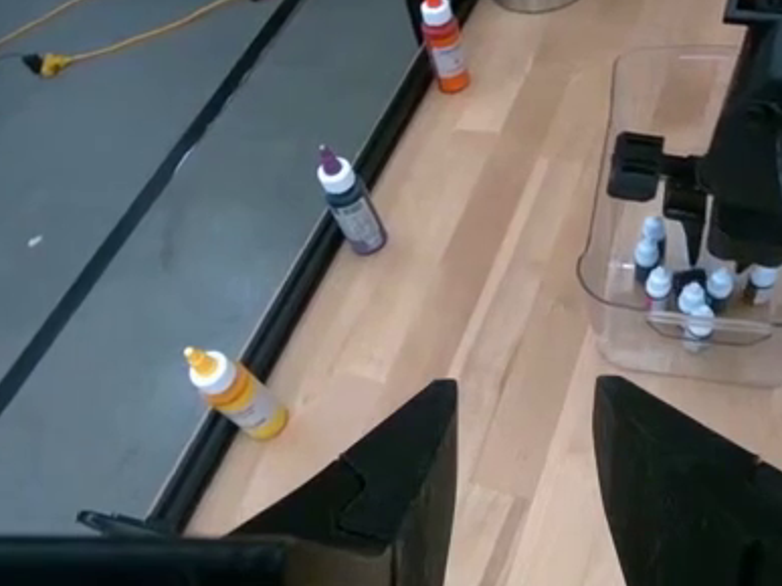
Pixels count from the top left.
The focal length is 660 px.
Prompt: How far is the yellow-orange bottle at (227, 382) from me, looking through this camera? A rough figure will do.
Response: Somewhere near 18 in.

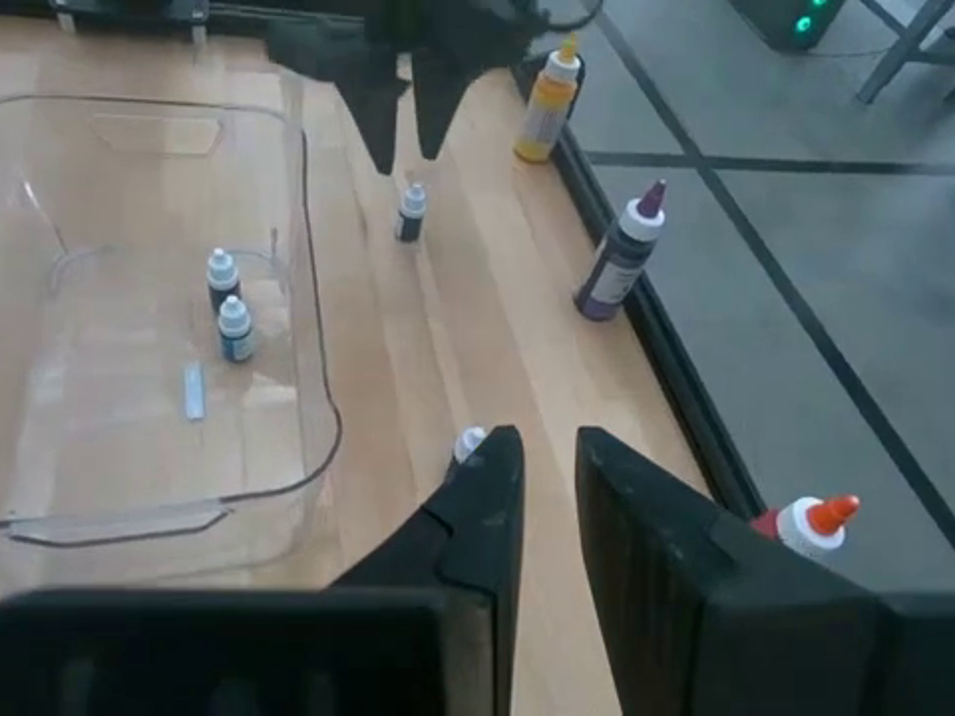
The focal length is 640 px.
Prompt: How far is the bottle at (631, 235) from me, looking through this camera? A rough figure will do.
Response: Somewhere near 17 in.

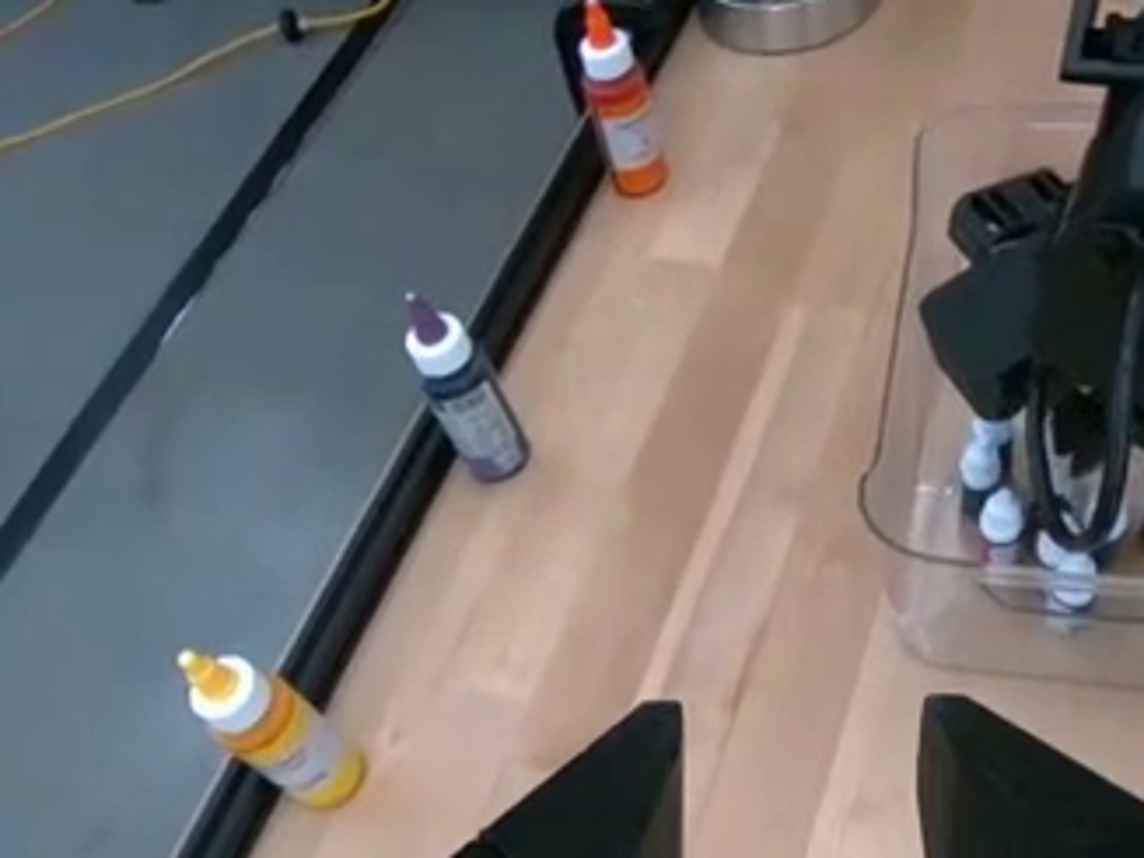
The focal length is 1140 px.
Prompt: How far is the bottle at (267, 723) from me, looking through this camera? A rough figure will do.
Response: Somewhere near 18 in.

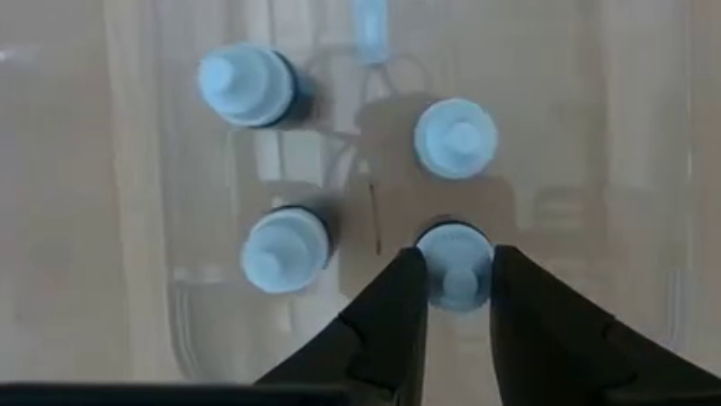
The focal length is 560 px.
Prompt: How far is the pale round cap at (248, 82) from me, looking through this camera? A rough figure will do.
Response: Somewhere near 4 in.

